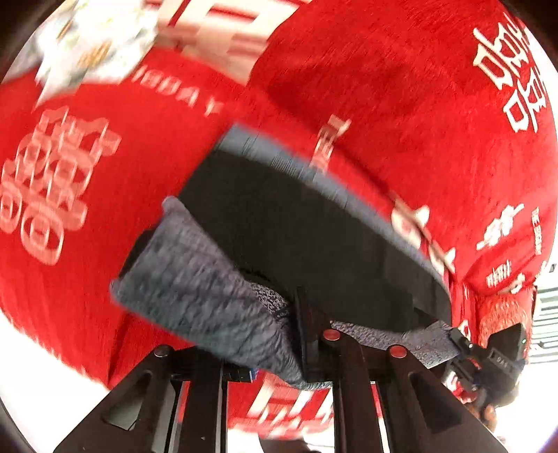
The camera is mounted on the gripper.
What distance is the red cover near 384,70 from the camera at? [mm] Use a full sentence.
Relative to the camera, the red cover near 384,70 sits at a depth of 213 millimeters.
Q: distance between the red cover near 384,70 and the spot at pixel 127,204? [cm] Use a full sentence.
distance from the red cover near 384,70 to the spot at pixel 127,204 is roughly 37.8 centimeters
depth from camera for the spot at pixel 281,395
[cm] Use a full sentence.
From the viewpoint of this photo, the spot at pixel 281,395 is 20.1 centimeters away.
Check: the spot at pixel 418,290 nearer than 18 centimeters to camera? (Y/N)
N.
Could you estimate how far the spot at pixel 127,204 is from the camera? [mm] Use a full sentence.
The spot at pixel 127,204 lies at roughly 189 millimeters from the camera.
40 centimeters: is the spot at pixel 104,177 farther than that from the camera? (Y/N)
N.
